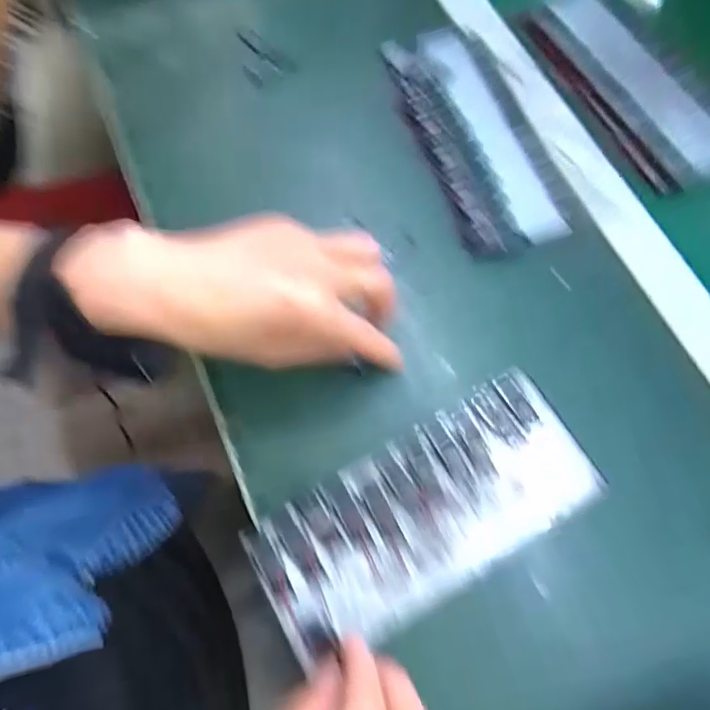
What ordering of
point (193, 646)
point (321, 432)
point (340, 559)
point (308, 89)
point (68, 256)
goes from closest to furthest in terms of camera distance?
point (68, 256) → point (340, 559) → point (321, 432) → point (193, 646) → point (308, 89)

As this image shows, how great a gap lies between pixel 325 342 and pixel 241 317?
0.049 m

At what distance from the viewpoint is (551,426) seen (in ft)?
1.021

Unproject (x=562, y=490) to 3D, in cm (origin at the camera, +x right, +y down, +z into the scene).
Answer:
(12.2, 8.0, 29.8)

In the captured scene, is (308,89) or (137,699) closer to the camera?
(137,699)

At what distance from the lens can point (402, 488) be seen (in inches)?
11.79

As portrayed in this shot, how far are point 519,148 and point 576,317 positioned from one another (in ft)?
0.447

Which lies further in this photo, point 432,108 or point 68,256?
point 432,108

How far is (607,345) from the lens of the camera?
0.348 metres

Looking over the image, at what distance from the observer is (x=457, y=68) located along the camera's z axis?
1.404ft

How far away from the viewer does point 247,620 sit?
415 mm

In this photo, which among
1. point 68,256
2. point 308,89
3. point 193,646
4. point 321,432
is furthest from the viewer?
point 308,89

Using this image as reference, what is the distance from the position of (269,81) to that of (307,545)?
40.1cm

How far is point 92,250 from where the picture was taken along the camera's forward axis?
25.5 cm

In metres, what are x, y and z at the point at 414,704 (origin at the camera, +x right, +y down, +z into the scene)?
(0.027, 0.156, 0.226)

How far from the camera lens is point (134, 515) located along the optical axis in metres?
0.388

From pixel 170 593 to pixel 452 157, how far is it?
0.393 metres

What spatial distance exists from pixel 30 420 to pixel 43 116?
0.610m

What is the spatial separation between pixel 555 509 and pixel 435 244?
0.192 m

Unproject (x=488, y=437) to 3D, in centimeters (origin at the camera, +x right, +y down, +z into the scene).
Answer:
(8.2, 5.0, 31.0)

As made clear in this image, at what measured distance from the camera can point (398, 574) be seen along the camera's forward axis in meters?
0.286

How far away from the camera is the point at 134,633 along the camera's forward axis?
14.40 inches
